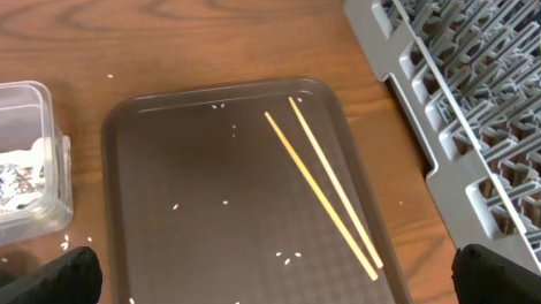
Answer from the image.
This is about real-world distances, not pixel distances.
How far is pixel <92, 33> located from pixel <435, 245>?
523 millimetres
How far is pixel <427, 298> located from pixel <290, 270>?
164 millimetres
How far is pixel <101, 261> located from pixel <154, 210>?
72 millimetres
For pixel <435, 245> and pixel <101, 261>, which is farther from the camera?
pixel <435, 245>
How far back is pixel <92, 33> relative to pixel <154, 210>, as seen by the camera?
81 millimetres
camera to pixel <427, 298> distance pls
432 millimetres
